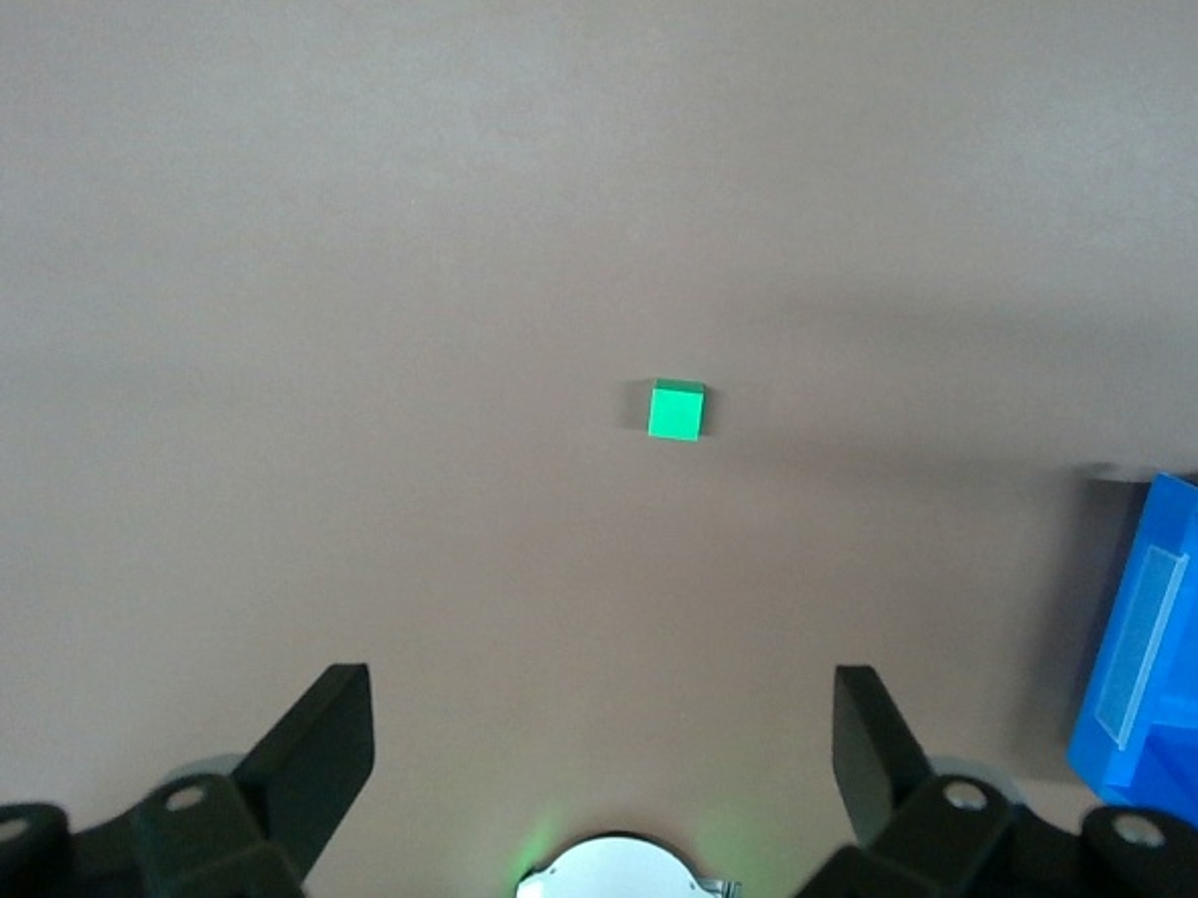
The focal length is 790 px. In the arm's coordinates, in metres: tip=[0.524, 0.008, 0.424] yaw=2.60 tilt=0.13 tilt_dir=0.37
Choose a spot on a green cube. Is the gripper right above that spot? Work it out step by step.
Green cube: at (678, 400)
Where the gripper would land: (685, 402)
Error right in the picture: about -0.005 m
Error up in the picture: about 0.001 m
Picture right, in the arm's axes = (cos(yaw), sin(yaw)) = (cos(2.60), sin(2.60)) = (-0.857, 0.516)
Picture up, in the arm's axes = (-sin(yaw), cos(yaw)) = (-0.516, -0.857)
Move = error right * picture right + error up * picture up = -0.005 * (-0.857, 0.516) + 0.001 * (-0.516, -0.857) = (0.004, -0.003) m
Goal = tip + move = (0.524, 0.008) + (0.004, -0.003) = (0.528, 0.005) m
Distance to move = sqrt(0.004^2 + (-0.003)^2) = 0.005 m
Lined up (within 0.02 m)? 0.005 < 0.02, so yes
